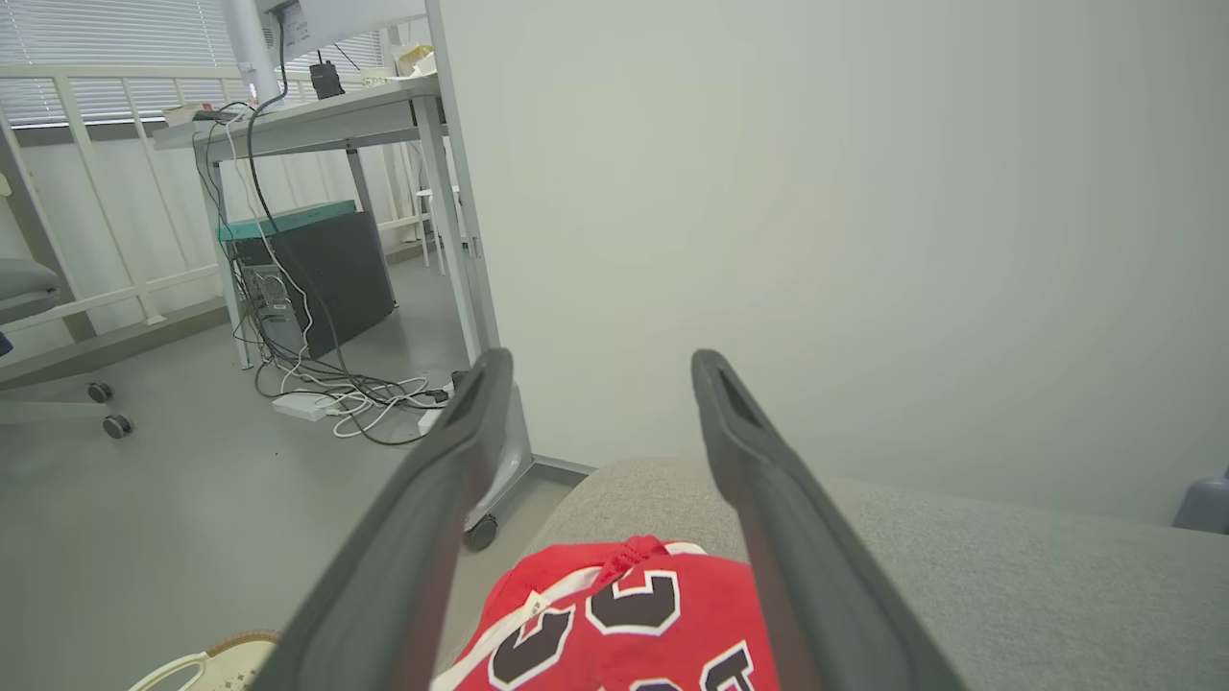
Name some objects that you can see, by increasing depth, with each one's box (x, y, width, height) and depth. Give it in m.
white desk: [155, 78, 325, 284]; 0.910 m
white power strip: [273, 393, 67, 28]; 1.305 m
teal box: [217, 200, 140, 41]; 1.609 m
black computer tower: [228, 212, 167, 148]; 1.726 m

